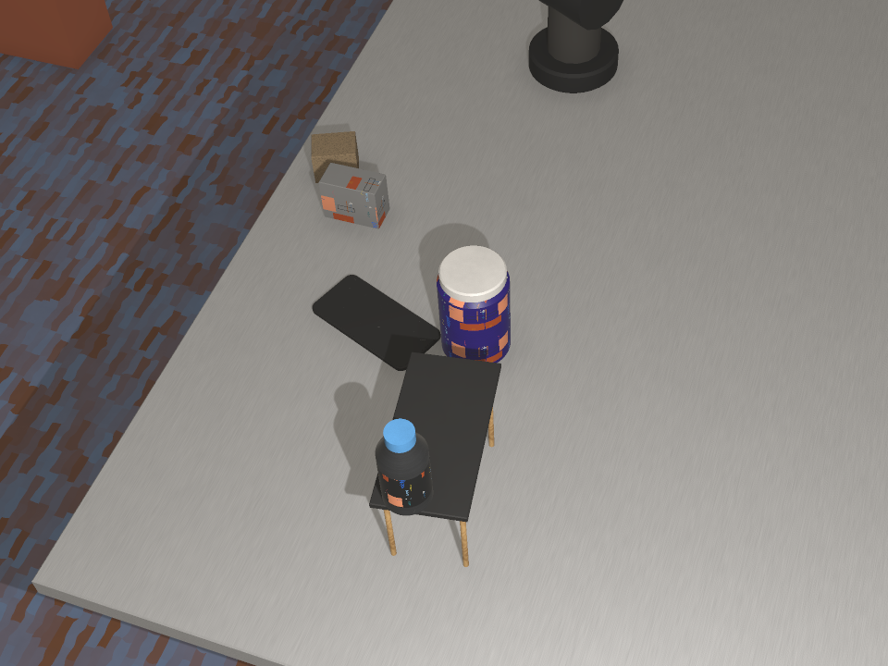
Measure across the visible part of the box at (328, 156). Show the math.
Real size ≈ 6.3 cm
Edges: (311, 159), (357, 153)
Size in the image = √((357 − 311)² + (159 − 153)²) = 46 px
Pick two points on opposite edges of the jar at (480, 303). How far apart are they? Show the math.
Real size ≈ 8.2 cm
Edges: (438, 303), (510, 303)
Size in the image = 510 − 438 = 72 px
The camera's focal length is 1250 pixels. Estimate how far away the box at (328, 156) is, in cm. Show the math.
Distance = focal length × real size / size in the image = 1250 × 6.3 / 46 = 171.2 cm
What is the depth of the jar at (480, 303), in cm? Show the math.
Distance = focal length × real size / size in the image = 1250 × 8.2 / 72 = 142.4 cm
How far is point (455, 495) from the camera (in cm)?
124.4
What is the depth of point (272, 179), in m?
2.70
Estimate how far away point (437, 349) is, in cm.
153.0
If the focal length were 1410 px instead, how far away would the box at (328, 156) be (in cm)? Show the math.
Distance = focal length × real size / size in the image = 1410 × 6.3 / 46 = 193.1 cm
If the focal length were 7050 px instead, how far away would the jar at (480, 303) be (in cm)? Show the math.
Distance = focal length × real size / size in the image = 7050 × 8.2 / 72 = 802.9 cm
